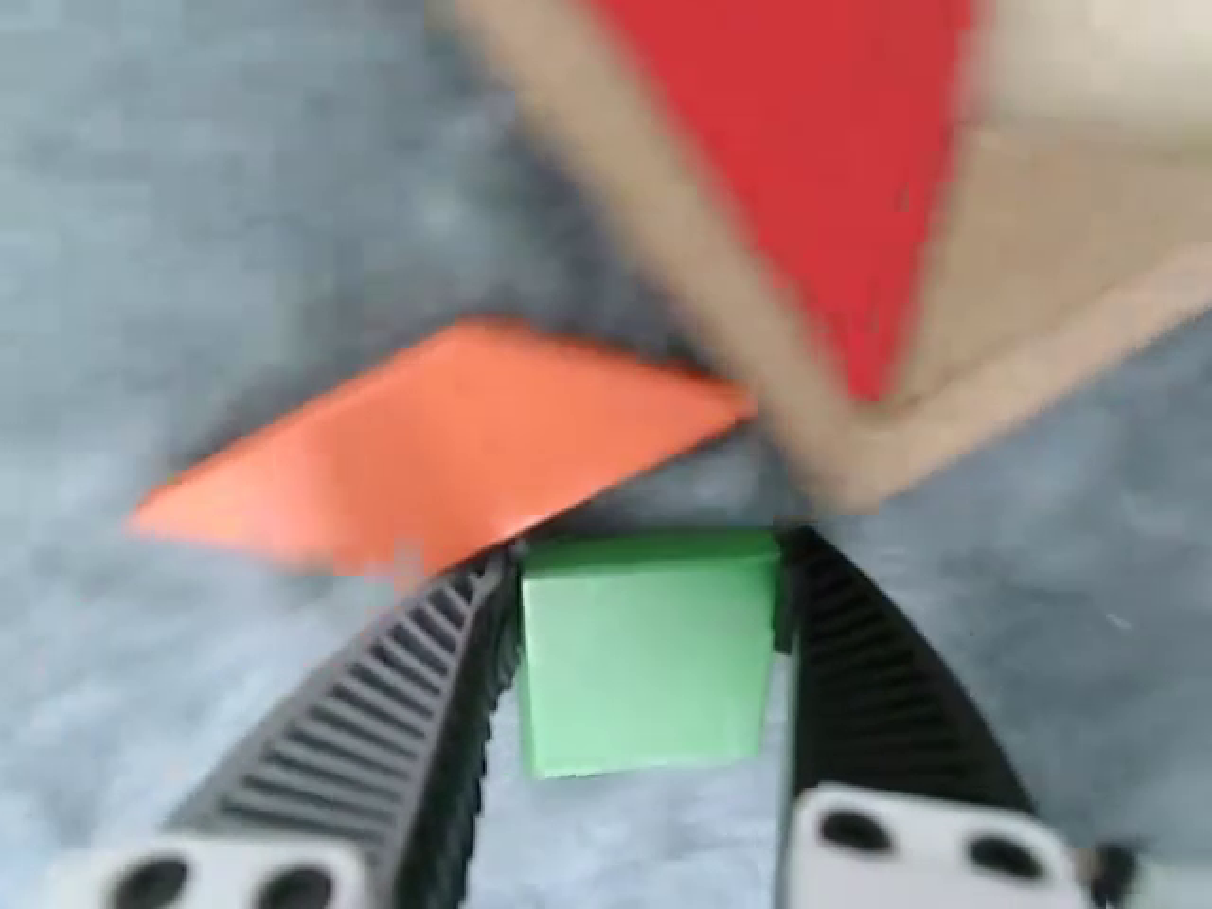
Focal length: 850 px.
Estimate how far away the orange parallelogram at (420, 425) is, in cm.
10.8
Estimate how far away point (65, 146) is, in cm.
9.3
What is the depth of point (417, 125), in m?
0.09
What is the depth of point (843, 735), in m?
0.09
